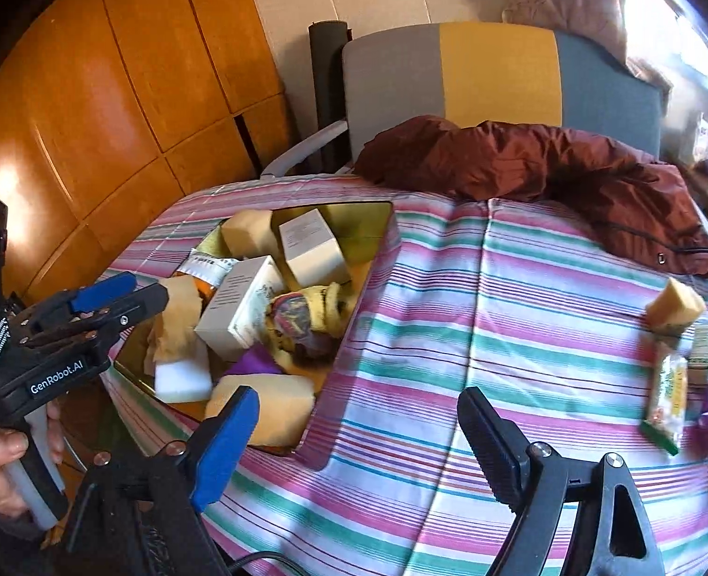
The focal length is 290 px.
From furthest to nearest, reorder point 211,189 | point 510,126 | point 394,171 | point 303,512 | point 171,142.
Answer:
point 171,142, point 211,189, point 394,171, point 510,126, point 303,512

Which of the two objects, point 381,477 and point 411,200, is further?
point 411,200

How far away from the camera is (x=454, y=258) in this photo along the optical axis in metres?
0.292

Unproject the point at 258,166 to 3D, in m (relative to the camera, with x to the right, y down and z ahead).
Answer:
(-0.440, -0.566, 1.194)

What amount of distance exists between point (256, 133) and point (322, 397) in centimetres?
130.7

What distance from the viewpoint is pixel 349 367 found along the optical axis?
204mm

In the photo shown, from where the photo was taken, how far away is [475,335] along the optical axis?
8.66 inches

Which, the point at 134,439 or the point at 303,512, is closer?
the point at 303,512

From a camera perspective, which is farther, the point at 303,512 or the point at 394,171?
the point at 394,171

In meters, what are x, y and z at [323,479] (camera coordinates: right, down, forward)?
(-0.022, 0.134, 0.169)

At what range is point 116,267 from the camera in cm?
57.5

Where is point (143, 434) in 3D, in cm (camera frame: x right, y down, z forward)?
(-22.8, 15.2, 21.7)

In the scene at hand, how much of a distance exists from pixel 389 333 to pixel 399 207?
203 mm

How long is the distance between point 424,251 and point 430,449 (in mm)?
213

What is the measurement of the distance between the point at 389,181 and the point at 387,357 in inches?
11.16

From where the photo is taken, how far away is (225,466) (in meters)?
0.073

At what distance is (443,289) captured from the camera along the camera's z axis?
26.3cm

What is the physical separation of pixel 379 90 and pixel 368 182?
1.980 ft

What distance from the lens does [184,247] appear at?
49.2 centimetres

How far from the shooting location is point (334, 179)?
0.503 meters

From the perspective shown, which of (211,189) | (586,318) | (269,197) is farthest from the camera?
(211,189)

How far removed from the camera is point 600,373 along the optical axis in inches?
6.55

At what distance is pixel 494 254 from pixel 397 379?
0.173m
